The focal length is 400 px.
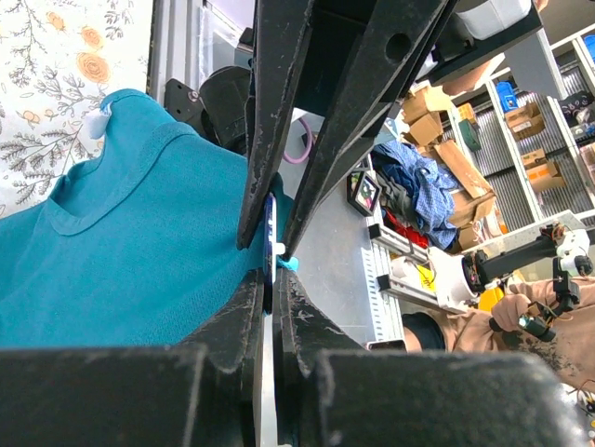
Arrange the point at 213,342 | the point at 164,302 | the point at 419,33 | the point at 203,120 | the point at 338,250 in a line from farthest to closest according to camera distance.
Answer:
1. the point at 338,250
2. the point at 203,120
3. the point at 164,302
4. the point at 419,33
5. the point at 213,342

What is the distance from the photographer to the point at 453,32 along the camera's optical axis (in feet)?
1.566

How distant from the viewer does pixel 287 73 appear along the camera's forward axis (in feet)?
0.425

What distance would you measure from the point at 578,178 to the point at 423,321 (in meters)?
3.141

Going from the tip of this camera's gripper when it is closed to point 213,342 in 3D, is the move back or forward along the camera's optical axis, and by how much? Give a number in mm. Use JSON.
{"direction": "back", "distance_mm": 71}

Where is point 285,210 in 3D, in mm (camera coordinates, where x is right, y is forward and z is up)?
(-4, 146, 5)

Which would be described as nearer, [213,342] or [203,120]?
[213,342]

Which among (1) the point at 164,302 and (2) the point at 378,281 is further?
(2) the point at 378,281

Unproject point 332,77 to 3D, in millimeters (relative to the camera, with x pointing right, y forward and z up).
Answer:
(15, 172, 62)

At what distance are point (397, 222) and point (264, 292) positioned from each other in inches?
46.05

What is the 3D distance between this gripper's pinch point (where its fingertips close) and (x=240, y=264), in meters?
0.017

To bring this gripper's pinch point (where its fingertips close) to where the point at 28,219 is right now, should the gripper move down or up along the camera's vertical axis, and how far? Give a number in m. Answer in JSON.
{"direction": "up", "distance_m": 0.024}

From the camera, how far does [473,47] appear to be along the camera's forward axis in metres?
0.474

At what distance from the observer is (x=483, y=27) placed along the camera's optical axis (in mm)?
428

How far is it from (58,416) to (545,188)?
4.094m

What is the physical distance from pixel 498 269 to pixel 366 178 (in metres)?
0.412

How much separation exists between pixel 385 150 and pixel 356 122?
1.176 metres

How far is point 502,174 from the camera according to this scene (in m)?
3.844

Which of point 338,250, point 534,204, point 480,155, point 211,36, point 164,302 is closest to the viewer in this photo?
point 164,302

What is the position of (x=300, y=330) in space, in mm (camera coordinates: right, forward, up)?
(1, 86, -23)

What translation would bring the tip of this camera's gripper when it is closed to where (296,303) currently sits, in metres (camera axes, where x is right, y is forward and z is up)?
(0.008, -0.045, 0.000)

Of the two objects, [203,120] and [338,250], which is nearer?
[203,120]

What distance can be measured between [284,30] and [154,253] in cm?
11.4

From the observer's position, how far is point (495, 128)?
3987 millimetres

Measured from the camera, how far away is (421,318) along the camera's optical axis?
0.999m

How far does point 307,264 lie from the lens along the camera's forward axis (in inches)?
24.82

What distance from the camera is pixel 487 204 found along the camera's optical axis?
1.441 metres
